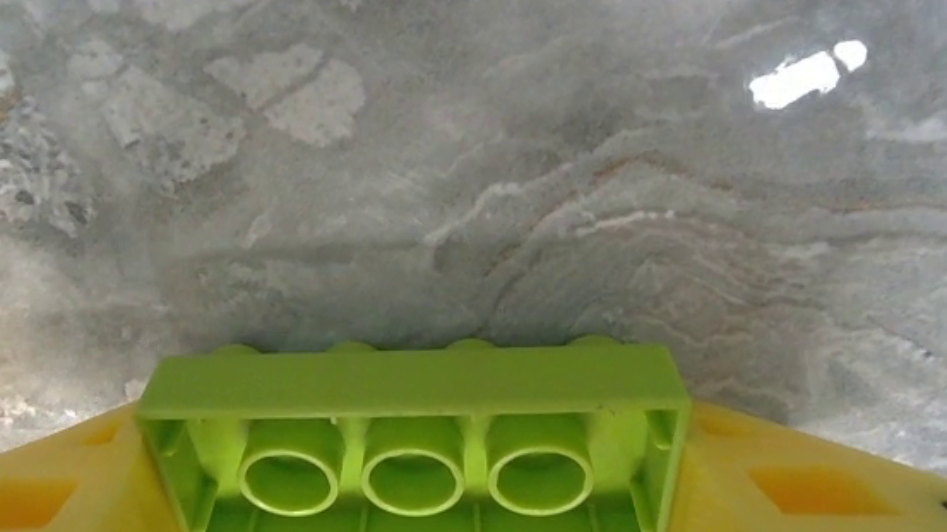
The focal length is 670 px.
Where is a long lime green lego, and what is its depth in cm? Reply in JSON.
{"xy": [466, 455], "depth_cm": 8.5}
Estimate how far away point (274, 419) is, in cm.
8.2
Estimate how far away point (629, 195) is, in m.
0.078
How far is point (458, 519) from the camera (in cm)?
8.9
